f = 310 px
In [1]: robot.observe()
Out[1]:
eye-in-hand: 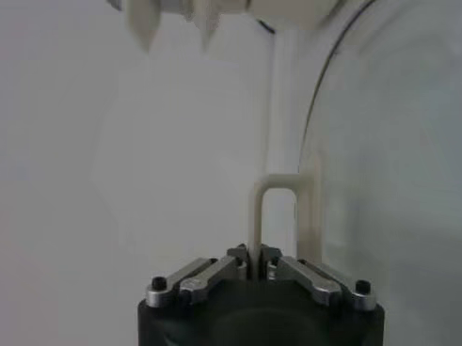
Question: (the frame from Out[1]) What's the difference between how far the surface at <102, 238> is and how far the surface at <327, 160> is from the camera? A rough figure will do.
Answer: 25 cm.

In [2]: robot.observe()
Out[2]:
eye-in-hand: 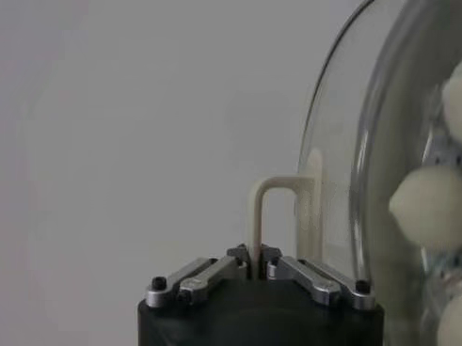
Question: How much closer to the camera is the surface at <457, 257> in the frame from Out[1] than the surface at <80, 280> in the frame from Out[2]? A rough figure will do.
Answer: 36 cm.

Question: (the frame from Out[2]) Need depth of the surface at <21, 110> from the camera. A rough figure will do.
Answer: 51 cm.

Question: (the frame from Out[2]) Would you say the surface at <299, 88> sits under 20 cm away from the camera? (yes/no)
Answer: No.

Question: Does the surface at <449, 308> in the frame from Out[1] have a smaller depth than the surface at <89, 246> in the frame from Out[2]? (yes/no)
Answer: Yes.

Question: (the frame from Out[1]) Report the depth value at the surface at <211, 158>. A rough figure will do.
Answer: 57 cm.

